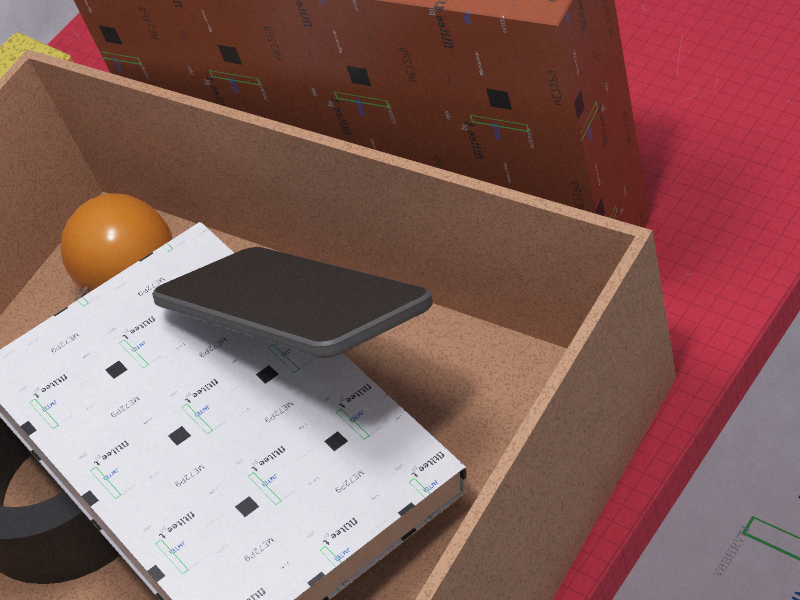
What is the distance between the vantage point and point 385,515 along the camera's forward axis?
756 millimetres

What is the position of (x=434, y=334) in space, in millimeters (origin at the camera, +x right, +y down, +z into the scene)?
(19, 19, 878)

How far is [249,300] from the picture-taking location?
30.75 inches

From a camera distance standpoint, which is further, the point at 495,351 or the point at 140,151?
the point at 140,151

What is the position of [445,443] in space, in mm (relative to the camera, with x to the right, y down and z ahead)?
(24, 75, 832)

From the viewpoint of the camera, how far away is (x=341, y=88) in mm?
822

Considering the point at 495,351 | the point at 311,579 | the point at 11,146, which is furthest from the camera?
the point at 11,146

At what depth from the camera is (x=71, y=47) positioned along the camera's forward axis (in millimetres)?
1111

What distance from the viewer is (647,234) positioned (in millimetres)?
735

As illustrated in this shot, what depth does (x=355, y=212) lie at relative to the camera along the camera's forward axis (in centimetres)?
85.8

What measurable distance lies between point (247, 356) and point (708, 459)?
0.942 meters

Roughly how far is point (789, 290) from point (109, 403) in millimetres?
361

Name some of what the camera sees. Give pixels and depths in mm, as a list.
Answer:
- phone (293, 300): 771 mm

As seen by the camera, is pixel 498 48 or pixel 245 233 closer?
pixel 498 48

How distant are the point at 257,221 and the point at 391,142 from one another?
0.123 metres

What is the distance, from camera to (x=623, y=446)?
78.9 centimetres

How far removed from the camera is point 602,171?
80.9 centimetres

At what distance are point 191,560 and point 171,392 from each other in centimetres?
9.9
